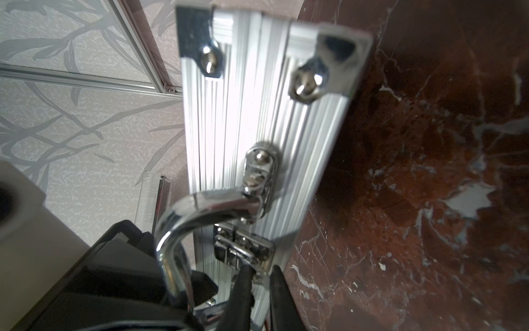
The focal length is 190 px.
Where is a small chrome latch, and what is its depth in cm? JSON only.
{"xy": [241, 248], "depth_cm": 9.7}
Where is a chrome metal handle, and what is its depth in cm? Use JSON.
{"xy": [204, 208], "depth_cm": 6.6}
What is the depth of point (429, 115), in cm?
12.1
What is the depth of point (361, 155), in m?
0.180
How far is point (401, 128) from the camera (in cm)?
14.0
